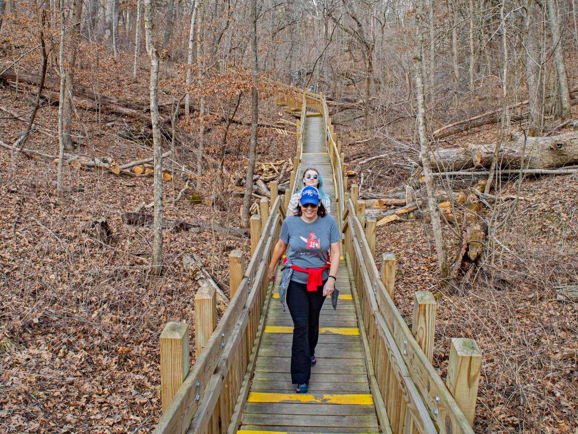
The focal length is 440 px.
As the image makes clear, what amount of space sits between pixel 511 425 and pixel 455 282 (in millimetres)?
3013

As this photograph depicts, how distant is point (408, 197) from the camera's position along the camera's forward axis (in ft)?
39.5

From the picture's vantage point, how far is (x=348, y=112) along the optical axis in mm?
26191

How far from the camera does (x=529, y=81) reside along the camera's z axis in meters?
10.3

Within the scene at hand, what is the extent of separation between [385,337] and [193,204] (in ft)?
34.7

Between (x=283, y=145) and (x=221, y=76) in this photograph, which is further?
(x=283, y=145)

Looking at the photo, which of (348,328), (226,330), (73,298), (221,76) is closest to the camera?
(226,330)

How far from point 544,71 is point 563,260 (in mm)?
5746

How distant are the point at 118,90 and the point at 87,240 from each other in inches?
481

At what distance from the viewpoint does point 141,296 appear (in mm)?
8236

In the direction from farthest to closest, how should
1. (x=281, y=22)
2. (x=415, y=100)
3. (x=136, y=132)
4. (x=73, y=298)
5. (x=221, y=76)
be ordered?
(x=281, y=22), (x=415, y=100), (x=136, y=132), (x=221, y=76), (x=73, y=298)

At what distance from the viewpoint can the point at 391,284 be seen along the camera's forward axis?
13.0ft

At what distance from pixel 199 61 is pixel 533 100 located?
9123 mm

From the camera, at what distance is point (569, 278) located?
21.2 ft

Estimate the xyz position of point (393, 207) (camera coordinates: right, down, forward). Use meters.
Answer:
(3.04, -0.29, 12.49)

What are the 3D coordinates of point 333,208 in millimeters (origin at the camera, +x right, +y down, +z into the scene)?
(1117, -219, 10822)

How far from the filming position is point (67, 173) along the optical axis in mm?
11800

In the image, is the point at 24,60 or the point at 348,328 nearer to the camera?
the point at 348,328

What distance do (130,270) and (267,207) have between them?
3933 mm

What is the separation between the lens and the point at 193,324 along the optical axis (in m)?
8.31

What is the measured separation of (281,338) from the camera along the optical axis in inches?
197

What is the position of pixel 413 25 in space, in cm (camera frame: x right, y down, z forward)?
(757, -1165, 2607)

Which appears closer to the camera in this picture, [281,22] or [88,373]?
[88,373]
